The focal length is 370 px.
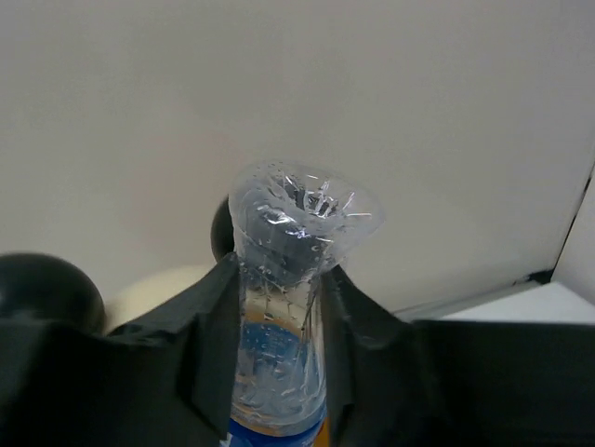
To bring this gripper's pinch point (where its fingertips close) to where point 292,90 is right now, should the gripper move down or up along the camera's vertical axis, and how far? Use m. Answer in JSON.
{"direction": "up", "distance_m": 0.162}

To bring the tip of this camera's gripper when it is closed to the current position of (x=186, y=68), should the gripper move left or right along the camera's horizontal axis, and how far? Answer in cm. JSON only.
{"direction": "left", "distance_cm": 10.1}

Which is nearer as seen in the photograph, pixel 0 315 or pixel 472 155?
pixel 0 315

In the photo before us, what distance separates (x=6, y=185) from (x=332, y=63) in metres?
0.350

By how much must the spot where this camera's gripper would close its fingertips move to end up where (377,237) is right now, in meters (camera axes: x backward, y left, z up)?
(-0.390, -0.125, 0.002)

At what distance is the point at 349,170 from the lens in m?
0.463

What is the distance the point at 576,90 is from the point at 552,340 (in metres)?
0.642

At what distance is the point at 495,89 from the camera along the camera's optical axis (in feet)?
1.541

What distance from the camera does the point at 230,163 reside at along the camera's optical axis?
410mm

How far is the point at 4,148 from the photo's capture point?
0.336 metres

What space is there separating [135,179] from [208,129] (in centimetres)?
9.4

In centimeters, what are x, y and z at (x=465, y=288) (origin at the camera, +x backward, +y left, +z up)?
(-67.3, -31.1, -11.3)

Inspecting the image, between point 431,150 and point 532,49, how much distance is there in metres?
0.171

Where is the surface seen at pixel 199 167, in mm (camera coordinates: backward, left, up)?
(-401, 108, 66)

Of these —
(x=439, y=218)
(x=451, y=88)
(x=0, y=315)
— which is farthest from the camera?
(x=439, y=218)

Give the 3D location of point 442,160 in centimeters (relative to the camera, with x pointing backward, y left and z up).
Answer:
(-50.4, -20.1, 9.2)

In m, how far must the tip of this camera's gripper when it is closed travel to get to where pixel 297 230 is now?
0.022

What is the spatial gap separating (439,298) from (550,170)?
279 mm

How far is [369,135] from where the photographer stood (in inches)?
17.59

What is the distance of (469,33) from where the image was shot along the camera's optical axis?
0.419 meters

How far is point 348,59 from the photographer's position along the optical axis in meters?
0.392

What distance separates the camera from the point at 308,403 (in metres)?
0.151

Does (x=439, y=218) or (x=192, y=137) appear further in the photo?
(x=439, y=218)

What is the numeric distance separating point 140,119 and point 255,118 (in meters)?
0.115

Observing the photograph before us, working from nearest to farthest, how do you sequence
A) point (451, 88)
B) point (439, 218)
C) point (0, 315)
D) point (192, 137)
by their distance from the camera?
1. point (0, 315)
2. point (192, 137)
3. point (451, 88)
4. point (439, 218)

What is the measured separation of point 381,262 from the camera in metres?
0.569

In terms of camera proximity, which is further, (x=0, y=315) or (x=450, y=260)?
(x=450, y=260)
